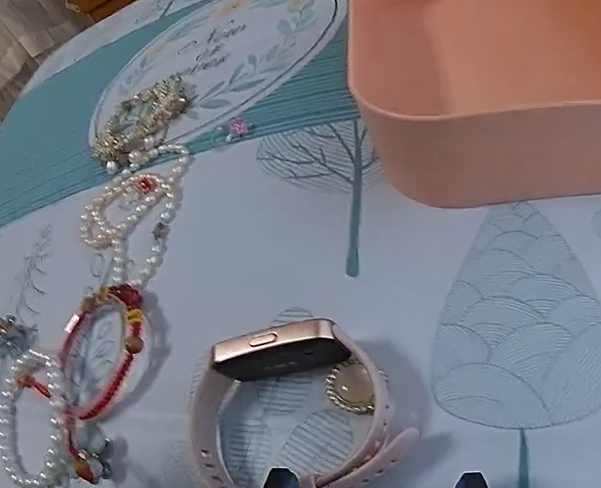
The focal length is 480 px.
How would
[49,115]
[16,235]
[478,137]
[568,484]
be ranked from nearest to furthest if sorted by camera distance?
[568,484], [478,137], [16,235], [49,115]

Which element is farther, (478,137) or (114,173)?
(114,173)

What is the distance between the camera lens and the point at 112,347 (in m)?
0.205

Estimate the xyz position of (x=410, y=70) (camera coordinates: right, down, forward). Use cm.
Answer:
(5.0, -8.9, 22.3)

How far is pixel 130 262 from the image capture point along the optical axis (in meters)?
0.229

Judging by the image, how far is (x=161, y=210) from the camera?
0.241 m

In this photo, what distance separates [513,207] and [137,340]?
0.155 meters

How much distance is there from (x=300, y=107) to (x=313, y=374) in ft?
0.473

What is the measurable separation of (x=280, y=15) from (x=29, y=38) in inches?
43.81

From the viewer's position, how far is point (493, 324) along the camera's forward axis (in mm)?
142

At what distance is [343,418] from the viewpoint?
0.144 meters

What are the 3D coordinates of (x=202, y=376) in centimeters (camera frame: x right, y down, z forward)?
(-3.9, 4.9, 17.5)

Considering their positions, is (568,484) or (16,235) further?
(16,235)

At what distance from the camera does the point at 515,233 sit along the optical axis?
0.157 m

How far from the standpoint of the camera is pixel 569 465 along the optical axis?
0.108 metres

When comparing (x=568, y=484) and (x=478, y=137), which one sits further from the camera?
(x=478, y=137)

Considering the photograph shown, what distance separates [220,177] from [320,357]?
0.399ft

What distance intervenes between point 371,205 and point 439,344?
66 millimetres

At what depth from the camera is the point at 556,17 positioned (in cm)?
21.9

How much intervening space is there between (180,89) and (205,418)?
8.73 inches

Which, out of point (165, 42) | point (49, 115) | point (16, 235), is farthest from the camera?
point (49, 115)

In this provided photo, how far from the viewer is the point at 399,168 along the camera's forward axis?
170mm

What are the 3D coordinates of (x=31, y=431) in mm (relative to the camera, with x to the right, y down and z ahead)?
(-143, 84, 203)
